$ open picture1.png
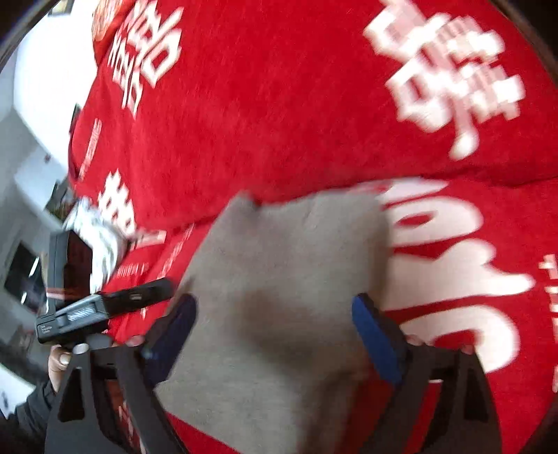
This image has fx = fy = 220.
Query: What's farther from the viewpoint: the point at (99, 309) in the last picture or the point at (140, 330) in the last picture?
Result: The point at (140, 330) in the last picture sits farther back.
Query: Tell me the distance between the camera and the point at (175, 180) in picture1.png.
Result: Roughly 0.338 metres.
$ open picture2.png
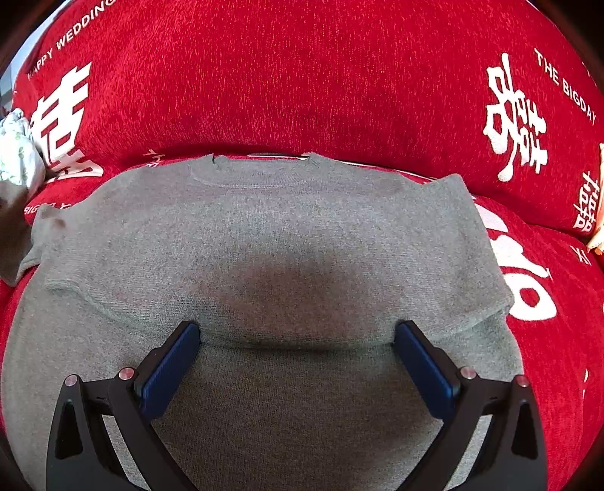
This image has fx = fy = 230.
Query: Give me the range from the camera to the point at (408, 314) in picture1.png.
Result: About 0.129 metres.
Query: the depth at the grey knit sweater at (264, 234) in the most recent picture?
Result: The depth is 0.152 metres.
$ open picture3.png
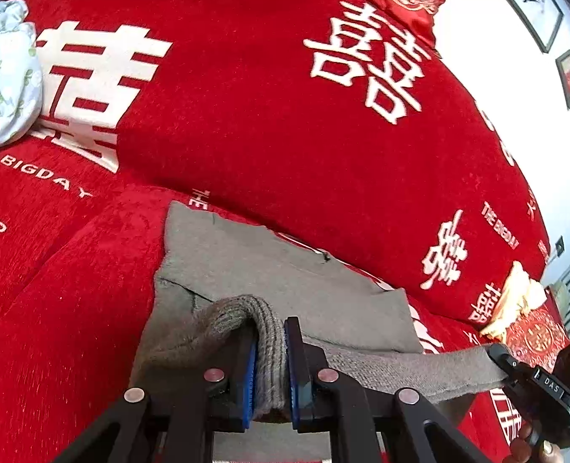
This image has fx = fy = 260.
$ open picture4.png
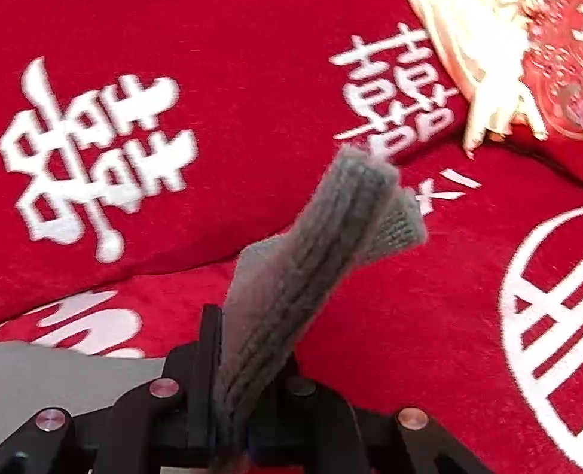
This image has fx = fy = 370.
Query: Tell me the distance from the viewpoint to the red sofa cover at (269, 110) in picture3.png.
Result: It's about 0.393 metres away.
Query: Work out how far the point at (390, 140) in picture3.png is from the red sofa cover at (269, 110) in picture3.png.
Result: My estimate is 0.228 metres.
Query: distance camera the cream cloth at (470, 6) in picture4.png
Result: Somewhere near 0.357 metres.
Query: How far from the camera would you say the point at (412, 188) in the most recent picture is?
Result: Looks like 0.420 metres.
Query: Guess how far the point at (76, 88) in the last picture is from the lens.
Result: Approximately 0.288 metres.
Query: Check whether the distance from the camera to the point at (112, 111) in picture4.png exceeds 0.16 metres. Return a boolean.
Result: True
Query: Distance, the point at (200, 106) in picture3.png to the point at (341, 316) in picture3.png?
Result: Looks like 0.385 metres.
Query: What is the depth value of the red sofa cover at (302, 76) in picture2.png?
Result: I'd estimate 0.197 metres.
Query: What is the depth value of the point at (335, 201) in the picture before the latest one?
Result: Around 0.455 metres.
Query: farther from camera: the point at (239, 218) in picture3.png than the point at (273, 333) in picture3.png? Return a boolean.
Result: True
